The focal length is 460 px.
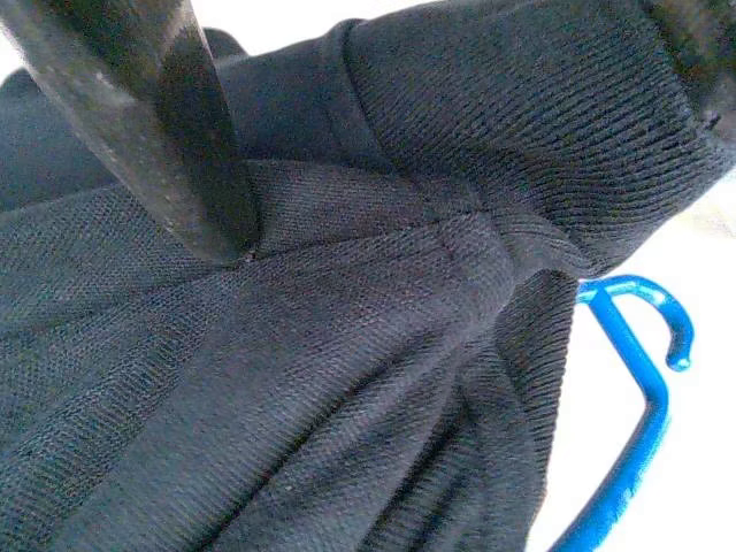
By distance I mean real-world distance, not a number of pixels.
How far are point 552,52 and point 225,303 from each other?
0.242 feet

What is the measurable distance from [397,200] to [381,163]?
0.039 ft

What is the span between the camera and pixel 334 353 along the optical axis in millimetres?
71

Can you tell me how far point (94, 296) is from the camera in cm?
9.5

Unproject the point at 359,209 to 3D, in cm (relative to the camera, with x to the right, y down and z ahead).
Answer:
(-0.2, -1.4, 8.9)

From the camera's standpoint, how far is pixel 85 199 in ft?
0.300

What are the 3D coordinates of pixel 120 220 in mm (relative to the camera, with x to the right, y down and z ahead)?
(-49, -13, 90)

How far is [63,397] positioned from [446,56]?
98 mm

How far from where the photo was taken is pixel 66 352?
94mm

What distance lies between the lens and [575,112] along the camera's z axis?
70mm

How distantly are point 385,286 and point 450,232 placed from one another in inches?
0.67

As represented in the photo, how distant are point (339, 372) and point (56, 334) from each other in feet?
0.213

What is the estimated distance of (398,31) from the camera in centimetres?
9.2

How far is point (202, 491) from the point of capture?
69 mm

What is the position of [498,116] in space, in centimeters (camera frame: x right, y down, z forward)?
(2.2, -2.9, 7.8)

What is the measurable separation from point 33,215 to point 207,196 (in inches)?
1.95

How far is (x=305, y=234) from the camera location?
0.091 m

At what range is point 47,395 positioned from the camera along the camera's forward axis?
0.091m
